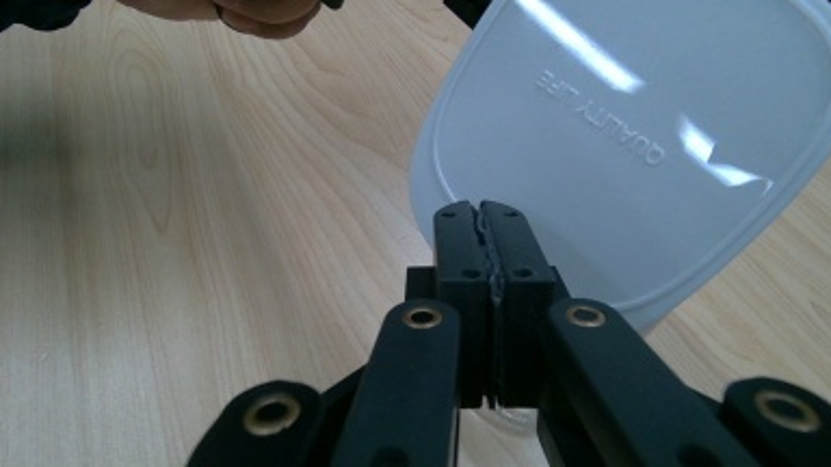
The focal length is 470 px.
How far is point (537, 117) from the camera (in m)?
0.110
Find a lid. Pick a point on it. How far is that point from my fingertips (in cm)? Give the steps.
Where the fingertips would meet: pixel (473, 243), depth ~ 11.2 cm
Lid: pixel (639, 115), depth ~ 9.6 cm
Ahead = object depth - fingertip depth = 9.6 - 11.2 = -1.6 cm
Right of the fingertips ~ 3.3 cm
Down from the fingertips ~ -2.7 cm
Total distance = sqrt(ahead**2 + right**2 + down**2) = sqrt((-1.6)**2 + 3.3**2 + (-2.7)**2) = 4.6 cm
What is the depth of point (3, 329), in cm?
19.8
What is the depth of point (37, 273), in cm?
21.6
